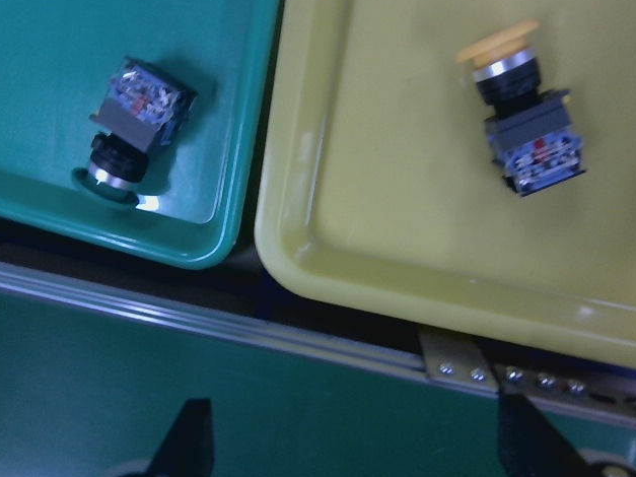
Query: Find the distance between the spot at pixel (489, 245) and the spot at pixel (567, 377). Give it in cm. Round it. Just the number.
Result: 8
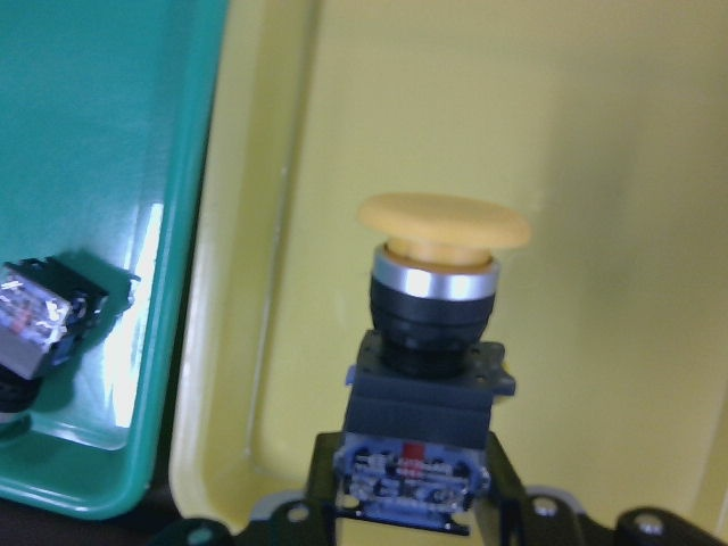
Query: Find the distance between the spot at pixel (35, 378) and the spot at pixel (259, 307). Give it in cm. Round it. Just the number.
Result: 10
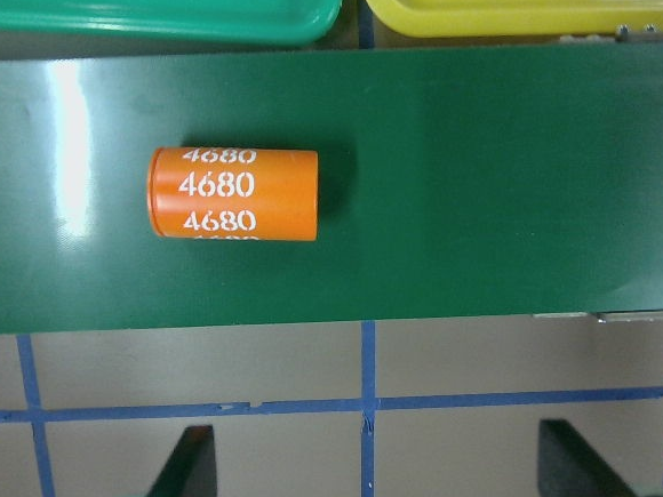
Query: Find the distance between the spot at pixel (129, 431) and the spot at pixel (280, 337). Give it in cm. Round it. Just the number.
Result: 14
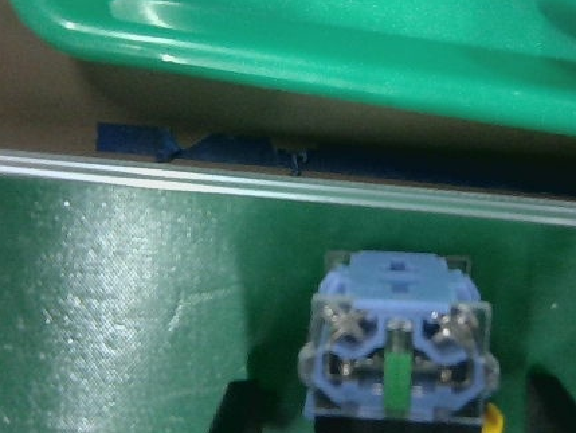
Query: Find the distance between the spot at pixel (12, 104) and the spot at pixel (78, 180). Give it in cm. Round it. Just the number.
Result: 9
